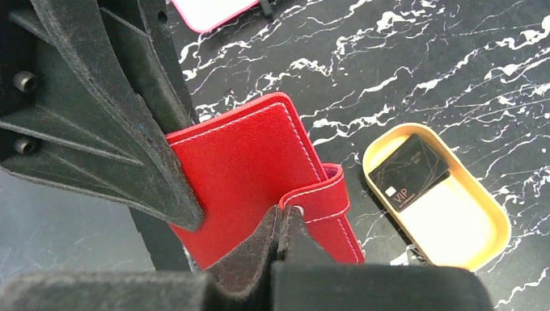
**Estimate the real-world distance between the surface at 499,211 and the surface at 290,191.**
About 34.8 cm

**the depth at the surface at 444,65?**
About 49.0 cm

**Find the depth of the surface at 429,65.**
About 49.5 cm

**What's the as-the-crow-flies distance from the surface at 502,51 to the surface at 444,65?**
About 8.1 cm

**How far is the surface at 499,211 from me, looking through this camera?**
About 38.1 cm

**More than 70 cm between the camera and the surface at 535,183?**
No

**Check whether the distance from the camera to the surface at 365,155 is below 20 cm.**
No

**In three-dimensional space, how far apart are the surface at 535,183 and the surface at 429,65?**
About 21.2 cm

